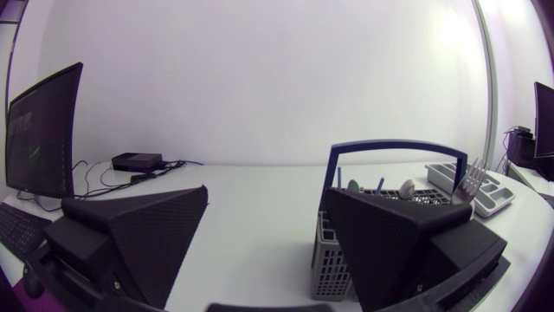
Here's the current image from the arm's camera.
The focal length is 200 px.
distance the spoon bowl near (406, 185) and the basket near (326, 259)
(Unit: centimetres) Roughly is fine. Answer in a sentence.

It's about 19 centimeters.

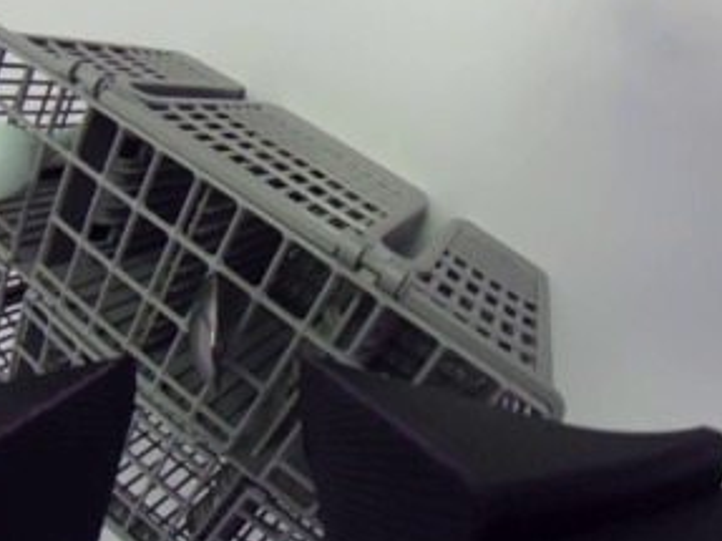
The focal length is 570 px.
distance the surface at (250, 335) and the surface at (376, 31)
(Unit: centimetres) Roughly is fine. Answer in a sentence.

It's about 15 centimeters.

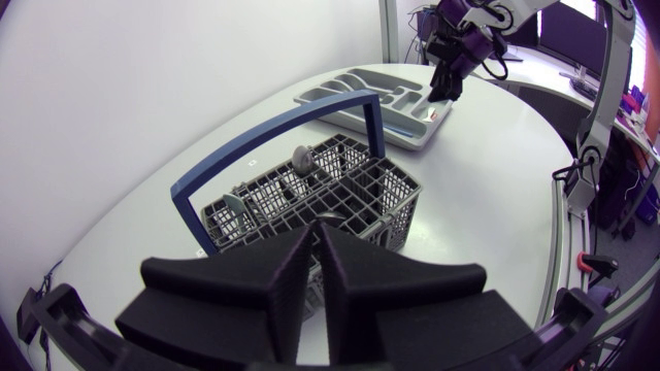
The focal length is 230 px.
distance the surface at (402, 22) and the cutlery near (305, 161)
(Unit: centimetres) Roughly is fine. Answer in a sentence.

It's about 148 centimeters.

